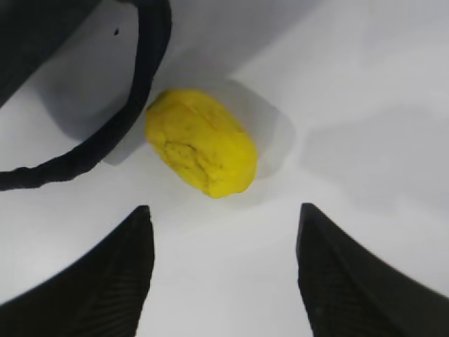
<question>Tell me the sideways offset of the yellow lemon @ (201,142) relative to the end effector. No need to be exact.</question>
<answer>Estimate: 1 cm left.</answer>
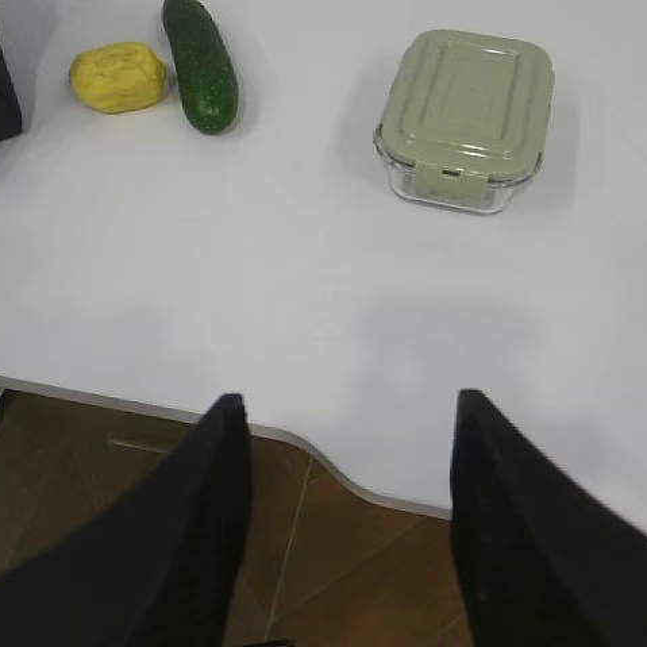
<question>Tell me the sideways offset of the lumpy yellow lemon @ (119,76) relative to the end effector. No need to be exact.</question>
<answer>Estimate: 16 cm left.</answer>
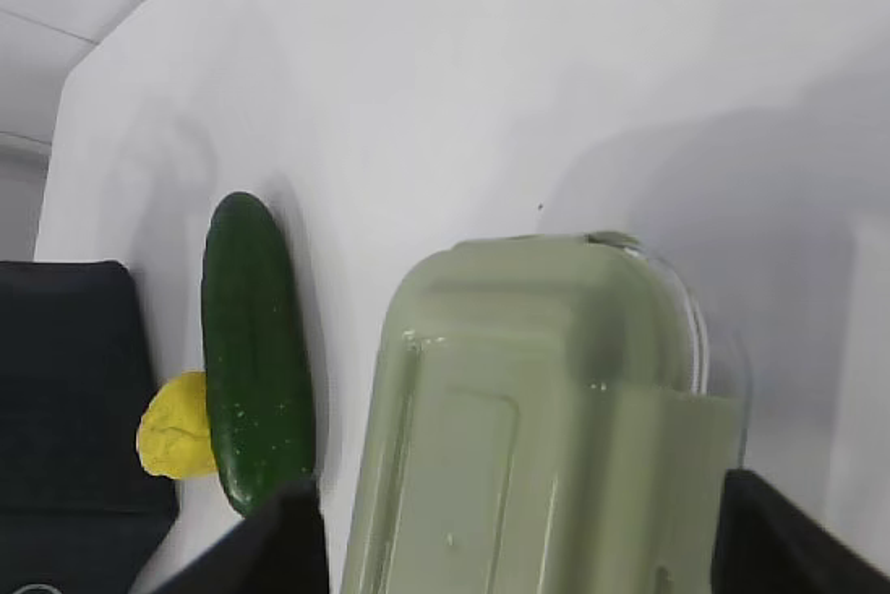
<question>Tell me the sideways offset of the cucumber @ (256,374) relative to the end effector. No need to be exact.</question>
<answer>Estimate: 11 cm left.</answer>
